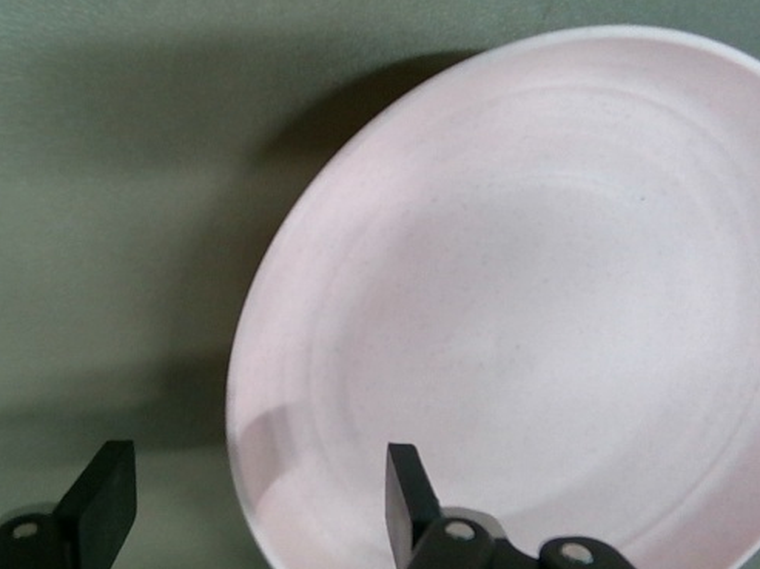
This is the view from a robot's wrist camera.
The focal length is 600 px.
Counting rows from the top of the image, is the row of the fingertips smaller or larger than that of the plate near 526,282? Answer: Larger
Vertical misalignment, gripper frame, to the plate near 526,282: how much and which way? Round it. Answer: 6 cm up
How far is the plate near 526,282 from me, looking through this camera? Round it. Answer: 18 cm
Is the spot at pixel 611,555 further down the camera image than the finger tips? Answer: Yes
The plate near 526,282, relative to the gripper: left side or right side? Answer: Right
